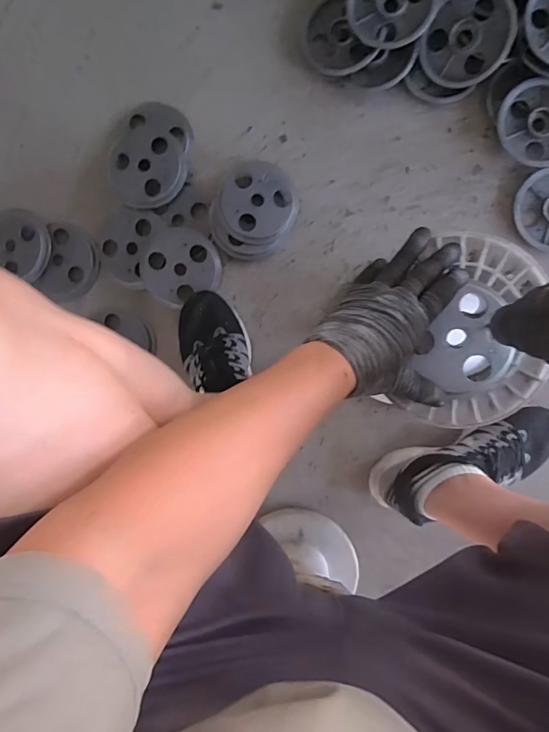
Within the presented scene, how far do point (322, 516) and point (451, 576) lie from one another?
299mm

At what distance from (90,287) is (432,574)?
62.8 centimetres

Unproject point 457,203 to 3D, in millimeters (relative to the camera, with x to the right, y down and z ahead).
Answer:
(280, -249, 661)

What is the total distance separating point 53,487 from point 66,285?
529mm

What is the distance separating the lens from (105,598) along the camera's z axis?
0.619 ft

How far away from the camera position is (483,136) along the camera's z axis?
659 mm

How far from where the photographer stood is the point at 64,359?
261mm

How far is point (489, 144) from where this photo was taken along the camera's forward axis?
0.658 m

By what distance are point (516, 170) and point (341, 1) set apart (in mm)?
363

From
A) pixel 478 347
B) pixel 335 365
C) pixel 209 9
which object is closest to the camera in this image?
pixel 335 365

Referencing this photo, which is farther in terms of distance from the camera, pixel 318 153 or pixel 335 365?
pixel 318 153

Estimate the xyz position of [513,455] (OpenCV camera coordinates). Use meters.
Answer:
(0.340, 0.127, 0.614)

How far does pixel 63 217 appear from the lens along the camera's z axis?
0.696 meters

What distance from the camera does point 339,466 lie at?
0.701 metres

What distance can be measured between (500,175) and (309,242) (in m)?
0.307

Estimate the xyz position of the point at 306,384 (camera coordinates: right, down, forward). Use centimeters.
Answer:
(2.4, 1.4, 33.0)

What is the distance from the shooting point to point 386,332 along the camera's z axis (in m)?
0.390

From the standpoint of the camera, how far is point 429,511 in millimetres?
575

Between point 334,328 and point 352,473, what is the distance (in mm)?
370

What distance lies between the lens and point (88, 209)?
0.689 meters

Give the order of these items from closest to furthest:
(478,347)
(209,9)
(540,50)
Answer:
(478,347)
(540,50)
(209,9)

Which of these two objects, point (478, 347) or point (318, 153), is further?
point (318, 153)
